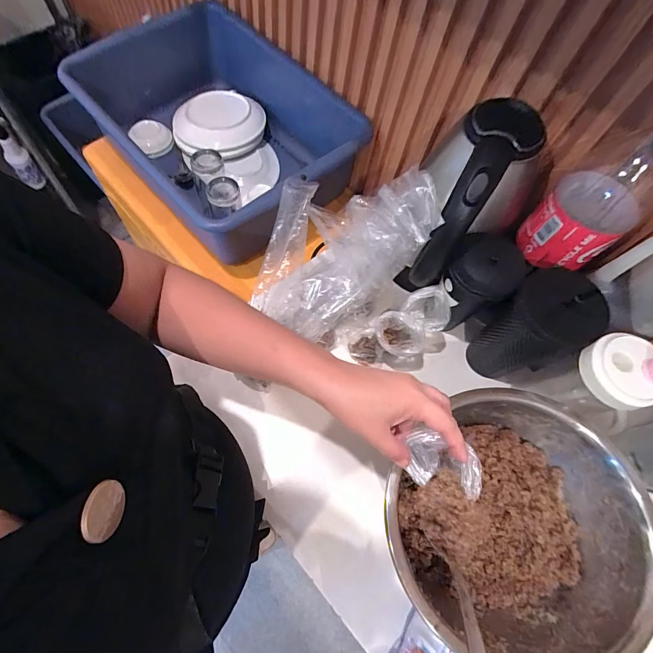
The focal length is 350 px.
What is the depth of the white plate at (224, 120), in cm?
74.2
